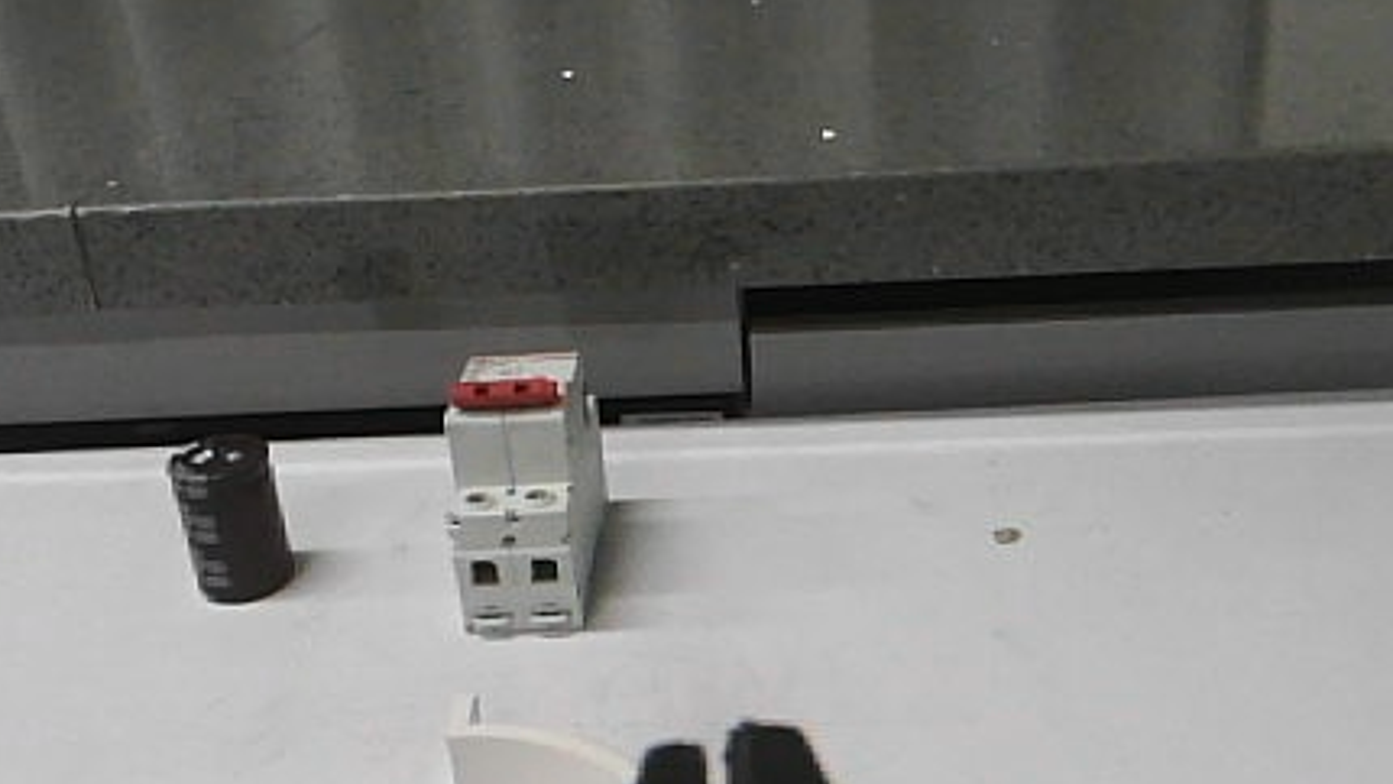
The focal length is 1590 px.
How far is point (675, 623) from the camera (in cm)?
47.7
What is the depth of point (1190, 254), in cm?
54.2
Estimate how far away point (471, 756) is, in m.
0.406
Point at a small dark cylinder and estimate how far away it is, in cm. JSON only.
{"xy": [225, 490], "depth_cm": 48.1}
